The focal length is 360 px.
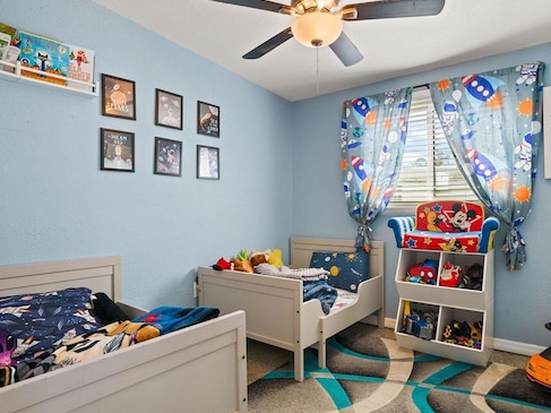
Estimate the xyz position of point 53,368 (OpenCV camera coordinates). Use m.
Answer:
(-0.71, 0.52, 1.19)

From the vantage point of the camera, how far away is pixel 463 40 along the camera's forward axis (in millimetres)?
2554

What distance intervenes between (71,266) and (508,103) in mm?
3198

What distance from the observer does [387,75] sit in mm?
3224

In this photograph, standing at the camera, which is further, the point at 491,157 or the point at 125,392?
the point at 491,157

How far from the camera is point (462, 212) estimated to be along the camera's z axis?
8.84 feet

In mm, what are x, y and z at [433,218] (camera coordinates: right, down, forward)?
(1277, 101, 2818)

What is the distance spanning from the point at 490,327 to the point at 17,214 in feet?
10.2

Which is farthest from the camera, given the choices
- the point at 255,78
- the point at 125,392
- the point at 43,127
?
the point at 255,78

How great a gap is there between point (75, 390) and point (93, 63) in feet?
6.49

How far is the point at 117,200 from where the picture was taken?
8.12 feet

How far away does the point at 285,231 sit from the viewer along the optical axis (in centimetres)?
388

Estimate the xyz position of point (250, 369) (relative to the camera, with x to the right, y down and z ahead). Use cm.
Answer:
(-17, 114, 250)

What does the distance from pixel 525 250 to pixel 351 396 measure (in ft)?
5.63

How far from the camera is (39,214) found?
83.8 inches

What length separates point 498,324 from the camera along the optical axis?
8.93 ft

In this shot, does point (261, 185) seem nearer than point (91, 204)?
No

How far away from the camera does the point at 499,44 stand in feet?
8.53

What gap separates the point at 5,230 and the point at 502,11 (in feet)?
10.3

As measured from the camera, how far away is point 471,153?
2779 mm

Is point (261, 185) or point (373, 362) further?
point (261, 185)

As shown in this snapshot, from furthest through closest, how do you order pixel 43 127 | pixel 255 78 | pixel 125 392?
pixel 255 78 → pixel 43 127 → pixel 125 392

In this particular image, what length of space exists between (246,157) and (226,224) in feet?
2.19
